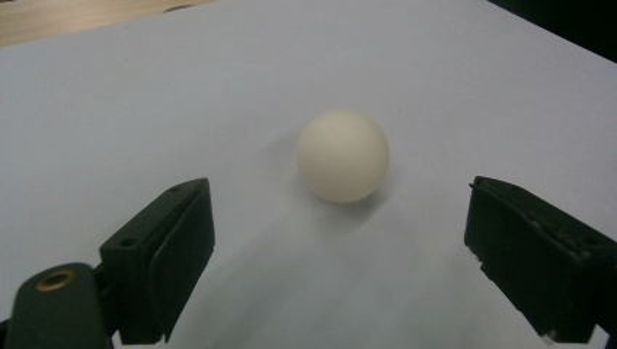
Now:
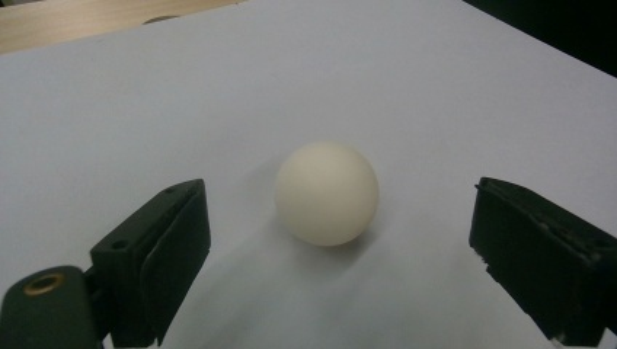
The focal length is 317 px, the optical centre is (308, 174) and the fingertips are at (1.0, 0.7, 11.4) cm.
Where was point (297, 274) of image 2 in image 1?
[316, 229]
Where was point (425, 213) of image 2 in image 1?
[431, 180]
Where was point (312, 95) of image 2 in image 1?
[324, 77]
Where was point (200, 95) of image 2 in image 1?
[217, 79]
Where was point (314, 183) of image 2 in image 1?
[334, 144]
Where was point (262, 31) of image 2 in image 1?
[274, 19]
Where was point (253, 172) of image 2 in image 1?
[272, 146]
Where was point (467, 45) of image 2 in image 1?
[470, 32]
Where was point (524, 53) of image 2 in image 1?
[525, 39]
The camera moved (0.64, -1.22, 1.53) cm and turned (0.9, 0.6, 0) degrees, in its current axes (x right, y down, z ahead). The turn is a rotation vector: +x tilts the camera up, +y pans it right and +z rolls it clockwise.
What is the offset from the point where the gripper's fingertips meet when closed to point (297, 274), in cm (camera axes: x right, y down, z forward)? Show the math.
Match in image 1: (316, 229)
Lens distortion: small
Without the rotation = (316, 229) rotated by (-0.9, -0.6, 0) degrees = (313, 234)
Parallax in y = 234 − 274 = -40 px
Pixels from centre = 234 − 174 = 60 px
Depth = (focal length × move down − pixels from centre × move ahead) ÷ parallax = (317 × (-1.22) − 60 × 1.53) ÷ (-40) = (-386.74 − 91.8) ÷ (-40) = -478.54 ÷ (-40) = 12.0 cm
Right of the camera = (x − centre x) × depth ÷ focal length = (297 − 308) × 12.0 ÷ 317 = -0.4 cm
Down from the camera = (y − centre y) × depth ÷ focal length = (274 − 174) × 12.0 ÷ 317 = 3.8 cm
From the fingertips = (right, down, depth) − fingertips = (-0.4, 3.8, 12.0) − (1.0, 0.7, 11.4) = (-1.4, 3.1, 0.6) cm
Between the fingers? no
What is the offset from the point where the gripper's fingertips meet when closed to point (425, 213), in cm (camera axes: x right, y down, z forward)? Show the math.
Match in image 1: (431, 180)
Lens distortion: small
Without the rotation = (431, 180) rotated by (-0.9, -0.6, 0) degrees = (427, 185)
Parallax in y = 185 − 213 = -28 px
Pixels from centre = 185 − 174 = 11 px
Depth = (focal length × move down − pixels from centre × move ahead) ÷ parallax = (317 × (-1.22) − 11 × 1.53) ÷ (-28) = (-386.74 − 16.83) ÷ (-28) = -403.57 ÷ (-28) = 14.4 cm
Right of the camera = (x − centre x) × depth ÷ focal length = (425 − 308) × 14.4 ÷ 317 = 5.3 cm
Down from the camera = (y − centre y) × depth ÷ focal length = (213 − 174) × 14.4 ÷ 317 = 1.8 cm
From the fingertips = (right, down, depth) − fingertips = (5.3, 1.8, 14.4) − (1.0, 0.7, 11.4) = (4.3, 1.1, 3.0) cm
Between the fingers? no
